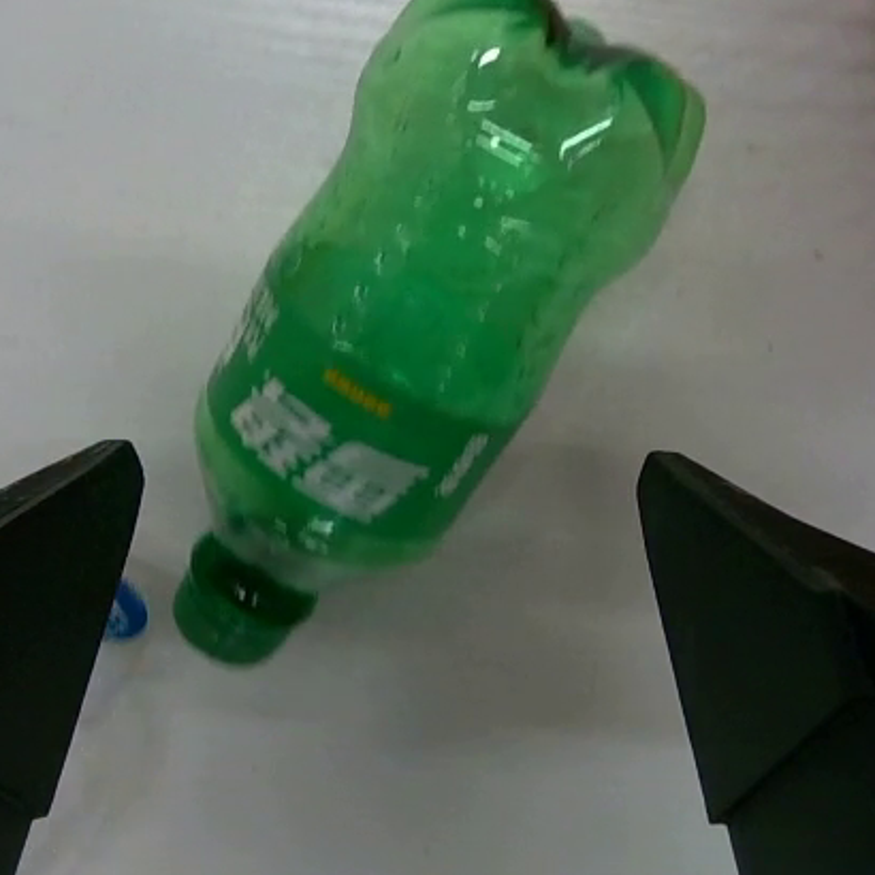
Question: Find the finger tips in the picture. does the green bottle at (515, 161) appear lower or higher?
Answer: Higher

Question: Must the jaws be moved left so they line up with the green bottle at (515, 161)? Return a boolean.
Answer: False

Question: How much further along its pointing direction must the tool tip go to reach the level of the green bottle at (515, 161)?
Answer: 37 mm

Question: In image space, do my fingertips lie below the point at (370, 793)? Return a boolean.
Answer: False

